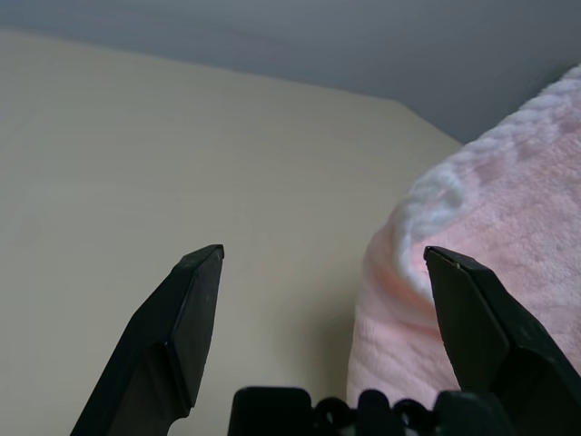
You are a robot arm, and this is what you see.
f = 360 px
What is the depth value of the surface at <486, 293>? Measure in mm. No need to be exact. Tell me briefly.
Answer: Estimated at 85 mm.
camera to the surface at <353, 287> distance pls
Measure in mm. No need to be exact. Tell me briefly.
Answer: Roughly 372 mm from the viewpoint.
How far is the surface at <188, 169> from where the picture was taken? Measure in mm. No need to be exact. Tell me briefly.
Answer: Close to 475 mm.
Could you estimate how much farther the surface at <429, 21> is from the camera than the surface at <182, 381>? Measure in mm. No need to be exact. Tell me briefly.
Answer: It's 1048 mm deeper.
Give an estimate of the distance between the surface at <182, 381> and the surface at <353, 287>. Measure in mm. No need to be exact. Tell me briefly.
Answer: It's about 307 mm.
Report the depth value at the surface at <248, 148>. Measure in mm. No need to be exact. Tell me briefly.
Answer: I'd say 578 mm.
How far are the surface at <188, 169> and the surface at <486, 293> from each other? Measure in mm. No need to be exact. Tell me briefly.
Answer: Close to 439 mm.
